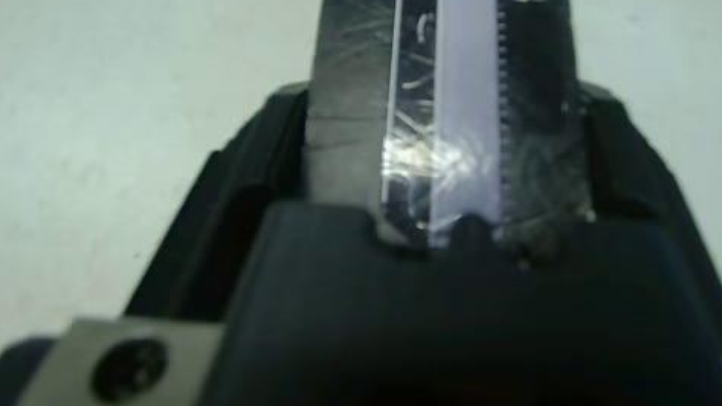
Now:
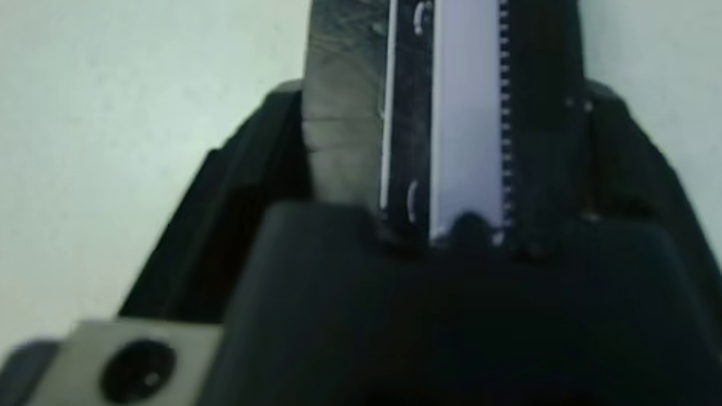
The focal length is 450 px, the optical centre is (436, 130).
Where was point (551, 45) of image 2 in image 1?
moved
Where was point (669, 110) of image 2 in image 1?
hidden
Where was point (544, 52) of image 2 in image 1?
moved
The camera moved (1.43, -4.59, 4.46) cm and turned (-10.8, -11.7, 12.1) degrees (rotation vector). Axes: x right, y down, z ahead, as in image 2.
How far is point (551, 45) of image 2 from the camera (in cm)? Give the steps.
In image 1: it moved, so can't triangulate
Depth ~ 9.2 cm
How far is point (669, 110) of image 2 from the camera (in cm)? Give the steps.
In image 1: hidden, so can't triangulate
Depth ~ 11.5 cm
